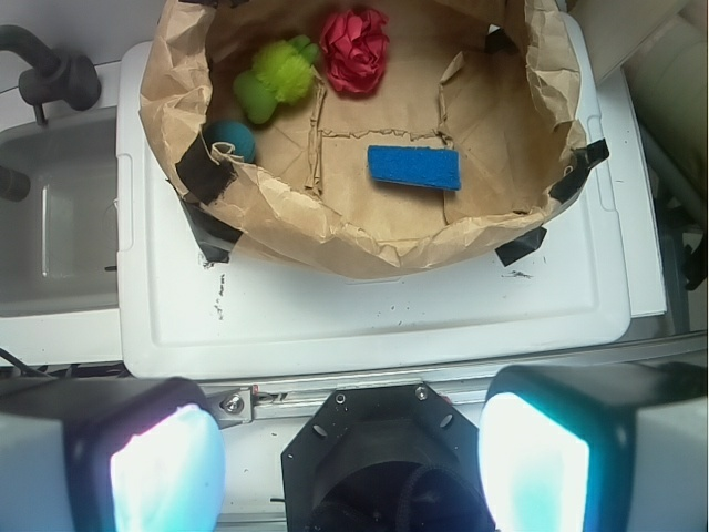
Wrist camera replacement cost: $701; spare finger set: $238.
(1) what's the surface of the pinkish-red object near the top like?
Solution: It has ruffled, crinkled folds, a bit like flower petals.
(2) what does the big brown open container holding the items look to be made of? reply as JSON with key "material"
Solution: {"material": "paper"}
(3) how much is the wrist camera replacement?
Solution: $701
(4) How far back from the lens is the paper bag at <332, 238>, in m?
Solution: 0.170 m.
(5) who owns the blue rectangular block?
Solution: Can't tell from the photo.
